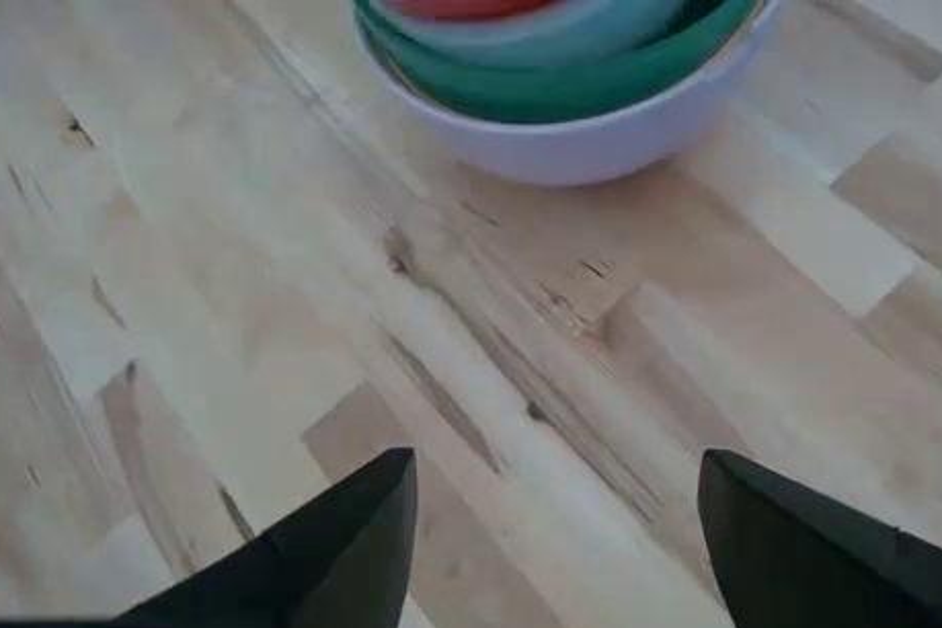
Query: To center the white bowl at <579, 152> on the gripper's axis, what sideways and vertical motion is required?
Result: 0.02 m right and 0.04 m up
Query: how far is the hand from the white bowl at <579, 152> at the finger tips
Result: 0.18 m
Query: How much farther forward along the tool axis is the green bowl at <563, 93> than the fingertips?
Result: 0.15 m
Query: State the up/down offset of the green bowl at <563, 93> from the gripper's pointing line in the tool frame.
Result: 0.06 m up
